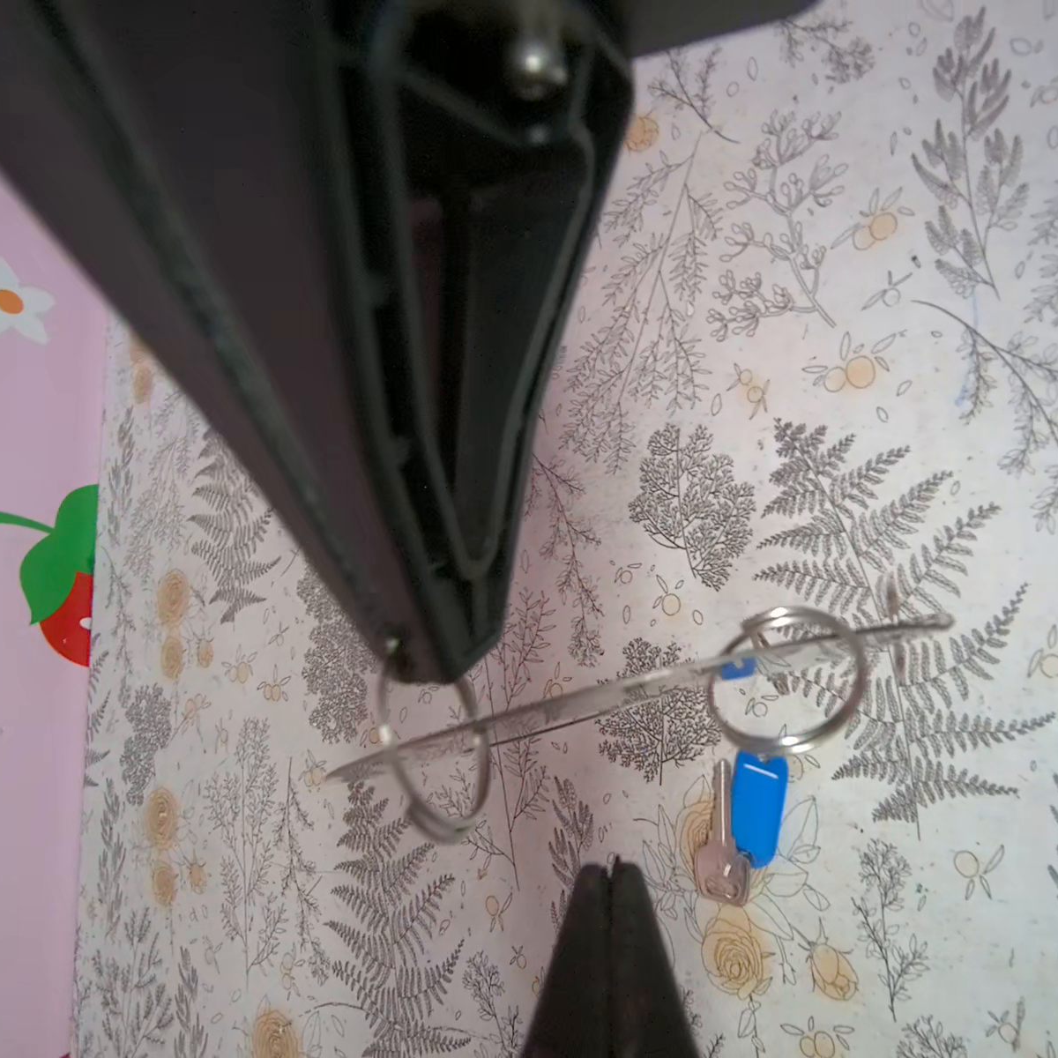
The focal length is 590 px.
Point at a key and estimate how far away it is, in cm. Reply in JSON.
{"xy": [722, 865], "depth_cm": 25.1}
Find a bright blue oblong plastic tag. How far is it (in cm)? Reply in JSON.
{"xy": [757, 777], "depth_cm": 24.2}
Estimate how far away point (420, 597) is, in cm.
6.8
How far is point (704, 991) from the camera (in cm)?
25.0
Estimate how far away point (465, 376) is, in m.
0.083
